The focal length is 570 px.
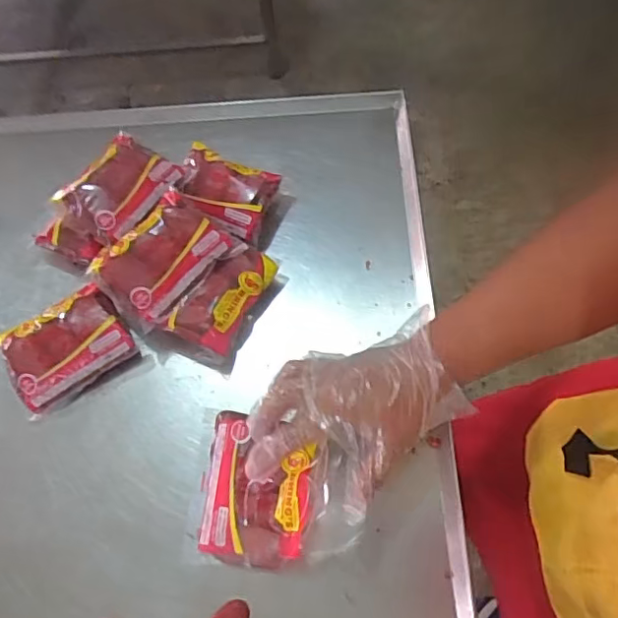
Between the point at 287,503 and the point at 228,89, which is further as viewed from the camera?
the point at 228,89

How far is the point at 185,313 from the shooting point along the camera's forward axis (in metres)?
0.61

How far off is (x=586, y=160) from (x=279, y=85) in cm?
104.2

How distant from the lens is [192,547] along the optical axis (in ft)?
1.80

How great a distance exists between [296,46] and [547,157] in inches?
33.84

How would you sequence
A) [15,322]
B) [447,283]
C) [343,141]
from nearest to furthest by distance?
[15,322] → [343,141] → [447,283]

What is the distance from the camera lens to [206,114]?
77.5cm

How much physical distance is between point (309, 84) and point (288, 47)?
0.582 ft

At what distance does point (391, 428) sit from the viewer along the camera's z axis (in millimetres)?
507

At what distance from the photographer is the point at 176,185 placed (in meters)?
0.67

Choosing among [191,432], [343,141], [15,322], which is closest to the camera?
[191,432]

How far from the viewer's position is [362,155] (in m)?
0.75

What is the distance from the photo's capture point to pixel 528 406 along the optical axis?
64.4cm

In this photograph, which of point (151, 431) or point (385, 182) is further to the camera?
point (385, 182)

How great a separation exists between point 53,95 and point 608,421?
2.10 m

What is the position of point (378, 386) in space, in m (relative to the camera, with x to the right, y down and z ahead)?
(0.062, 0.069, 0.513)

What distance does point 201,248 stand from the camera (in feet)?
2.04

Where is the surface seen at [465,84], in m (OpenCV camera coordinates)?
(0.486, -0.696, 1.767)

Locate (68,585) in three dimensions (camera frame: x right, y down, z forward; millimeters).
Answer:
(-232, 266, 550)

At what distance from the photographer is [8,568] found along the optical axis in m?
0.56

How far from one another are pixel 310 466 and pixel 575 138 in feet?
5.33

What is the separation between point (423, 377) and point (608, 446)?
17.8cm
